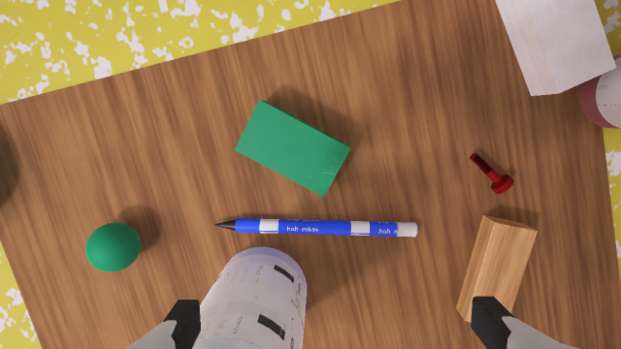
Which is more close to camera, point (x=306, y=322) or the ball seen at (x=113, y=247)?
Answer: ball seen at (x=113, y=247)
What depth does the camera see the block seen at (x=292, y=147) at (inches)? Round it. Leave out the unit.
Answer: 9
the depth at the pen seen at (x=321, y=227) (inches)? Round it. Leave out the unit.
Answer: 10
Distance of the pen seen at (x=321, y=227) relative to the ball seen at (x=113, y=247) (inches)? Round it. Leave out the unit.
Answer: 6
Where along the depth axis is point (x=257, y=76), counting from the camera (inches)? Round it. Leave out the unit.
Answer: 10
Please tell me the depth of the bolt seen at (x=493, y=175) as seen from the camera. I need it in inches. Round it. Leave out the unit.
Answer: 10
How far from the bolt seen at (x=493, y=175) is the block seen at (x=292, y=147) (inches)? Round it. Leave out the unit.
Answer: 5
